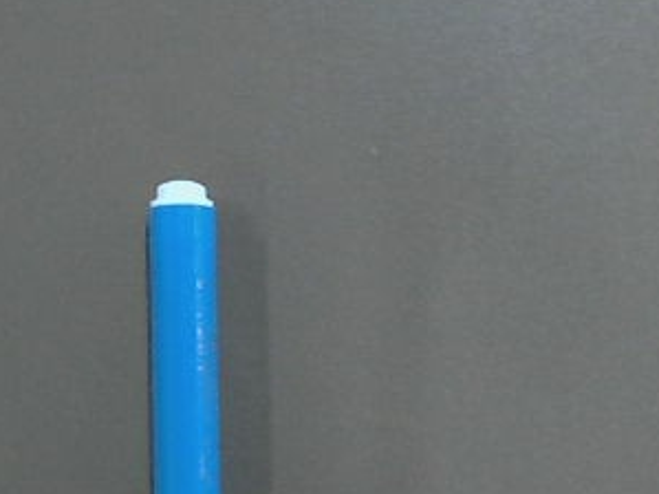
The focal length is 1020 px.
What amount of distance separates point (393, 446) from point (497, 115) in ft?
0.278

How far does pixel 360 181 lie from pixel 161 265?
0.053 m

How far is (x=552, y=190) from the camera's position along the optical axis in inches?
9.92

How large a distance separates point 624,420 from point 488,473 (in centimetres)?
3.5

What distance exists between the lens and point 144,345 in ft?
0.816

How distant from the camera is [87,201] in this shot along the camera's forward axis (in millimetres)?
251

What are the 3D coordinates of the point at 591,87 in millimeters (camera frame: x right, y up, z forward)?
(65, 40, 254)

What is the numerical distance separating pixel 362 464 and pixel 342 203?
0.063m

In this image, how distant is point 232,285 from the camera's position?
25.0cm

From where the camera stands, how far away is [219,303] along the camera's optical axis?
250mm

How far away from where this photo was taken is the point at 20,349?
0.249 meters

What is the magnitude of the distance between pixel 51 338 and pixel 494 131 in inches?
4.76

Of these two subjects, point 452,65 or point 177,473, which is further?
point 452,65

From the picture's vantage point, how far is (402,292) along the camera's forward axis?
25.0 centimetres

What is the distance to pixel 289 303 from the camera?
250 mm

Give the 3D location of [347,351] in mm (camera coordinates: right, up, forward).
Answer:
(4, -25, 249)

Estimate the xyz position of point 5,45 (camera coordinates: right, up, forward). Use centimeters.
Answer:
(-8.3, 5.2, 25.4)

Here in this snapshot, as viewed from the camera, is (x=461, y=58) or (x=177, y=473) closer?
(x=177, y=473)

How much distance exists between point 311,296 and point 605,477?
0.081 metres

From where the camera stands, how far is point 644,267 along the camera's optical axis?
0.251 meters
